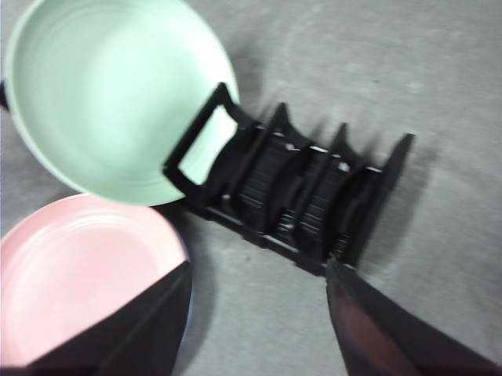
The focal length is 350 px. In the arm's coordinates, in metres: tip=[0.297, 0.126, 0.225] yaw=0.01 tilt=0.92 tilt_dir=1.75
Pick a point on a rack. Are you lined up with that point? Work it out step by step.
Rack: pixel (307, 196)
Spot straight below the gripper: (307, 343)
Gap right in the picture ≈ 0.013 m
Gap up in the picture ≈ 0.091 m
Picture right, in the arm's axes = (cos(yaw), sin(yaw)) = (cos(0.01), sin(0.01)) = (1.000, 0.010)
Picture up, in the arm's axes = (-sin(yaw), cos(yaw)) = (-0.010, 1.000)
Move = gap right · picture right + gap up · picture up = 0.013 · (1.000, 0.010) + 0.091 · (-0.010, 1.000) = (0.012, 0.091) m
New position = tip + move = (0.297, 0.126) + (0.012, 0.091) = (0.309, 0.217) m
Length of the move = √(0.012² + 0.091²) = 0.092 m
Lined up (within 0.02 m)? 0.092 ≥ 0.02, so no
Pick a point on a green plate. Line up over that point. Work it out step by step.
Green plate: pixel (102, 94)
Spot straight below the gripper: (307, 343)
Gap right in the picture ≈ -0.160 m
Gap up in the picture ≈ 0.193 m
Picture right, in the arm's axes = (cos(yaw), sin(yaw)) = (cos(0.01), sin(0.01)) = (1.000, 0.010)
Picture up, in the arm's axes = (-sin(yaw), cos(yaw)) = (-0.010, 1.000)
Move = gap right · picture right + gap up · picture up = -0.160 · (1.000, 0.010) + 0.193 · (-0.010, 1.000) = (-0.162, 0.191) m
New position = tip + move = (0.297, 0.126) + (-0.162, 0.191) = (0.135, 0.317) m
Length of the move = √((-0.162)² + 0.191²) = 0.250 m
Lined up before moving (within 0.02 m)? 0.250 ≥ 0.02, so no
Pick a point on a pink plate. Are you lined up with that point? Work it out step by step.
Pink plate: pixel (78, 273)
Spot straight below the gripper: (307, 343)
Gap right in the picture ≈ -0.217 m
Gap up in the picture ≈ 0.063 m
Picture right, in the arm's axes = (cos(yaw), sin(yaw)) = (cos(0.01), sin(0.01)) = (1.000, 0.010)
Picture up, in the arm's axes = (-sin(yaw), cos(yaw)) = (-0.010, 1.000)
Move = gap right · picture right + gap up · picture up = -0.217 · (1.000, 0.010) + 0.063 · (-0.010, 1.000) = (-0.218, 0.061) m
New position = tip + move = (0.297, 0.126) + (-0.218, 0.061) = (0.079, 0.187) m
Length of the move = √((-0.218)² + 0.061²) = 0.226 m
Lined up (within 0.02 m)? 0.226 ≥ 0.02, so no
